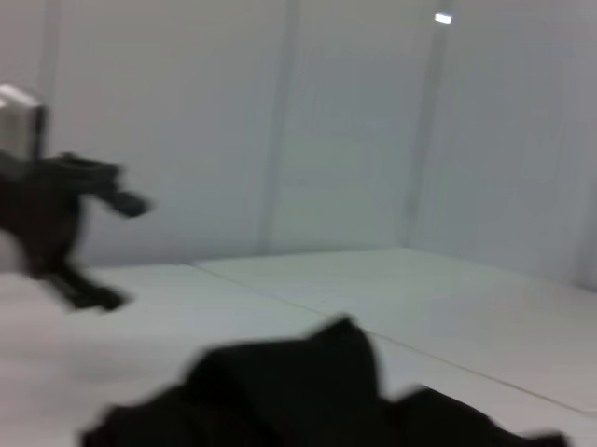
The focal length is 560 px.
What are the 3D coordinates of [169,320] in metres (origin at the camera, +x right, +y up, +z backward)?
(-0.144, -0.103, -0.609)

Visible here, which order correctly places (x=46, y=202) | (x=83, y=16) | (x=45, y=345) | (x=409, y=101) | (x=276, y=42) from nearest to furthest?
(x=46, y=202) < (x=45, y=345) < (x=83, y=16) < (x=276, y=42) < (x=409, y=101)

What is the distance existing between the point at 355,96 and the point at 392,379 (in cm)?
72.3

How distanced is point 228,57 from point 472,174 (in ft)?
1.765

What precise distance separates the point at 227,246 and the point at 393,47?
520 millimetres

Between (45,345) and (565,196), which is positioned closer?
(45,345)

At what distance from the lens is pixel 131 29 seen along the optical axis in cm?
86.5

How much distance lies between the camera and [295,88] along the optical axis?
3.394 ft

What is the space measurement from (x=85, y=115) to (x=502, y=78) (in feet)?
2.496

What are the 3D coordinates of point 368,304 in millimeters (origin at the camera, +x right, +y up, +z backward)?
(88, -107, -765)

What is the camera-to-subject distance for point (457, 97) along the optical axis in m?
1.170

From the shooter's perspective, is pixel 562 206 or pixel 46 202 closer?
pixel 46 202

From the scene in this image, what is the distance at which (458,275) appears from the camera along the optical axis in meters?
1.022

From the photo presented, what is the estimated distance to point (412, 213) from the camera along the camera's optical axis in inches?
49.25

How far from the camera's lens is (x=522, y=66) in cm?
107.1

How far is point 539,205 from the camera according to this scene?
3.451ft

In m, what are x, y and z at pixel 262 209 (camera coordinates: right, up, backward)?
(-0.077, 0.030, -1.047)

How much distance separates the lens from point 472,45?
114.4cm

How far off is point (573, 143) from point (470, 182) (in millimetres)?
206

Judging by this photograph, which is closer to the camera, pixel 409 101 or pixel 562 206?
pixel 562 206

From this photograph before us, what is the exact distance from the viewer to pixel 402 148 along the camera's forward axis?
3.960 feet

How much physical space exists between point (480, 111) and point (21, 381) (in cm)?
96.6

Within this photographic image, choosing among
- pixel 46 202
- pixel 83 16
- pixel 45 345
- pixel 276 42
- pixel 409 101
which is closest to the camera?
pixel 46 202
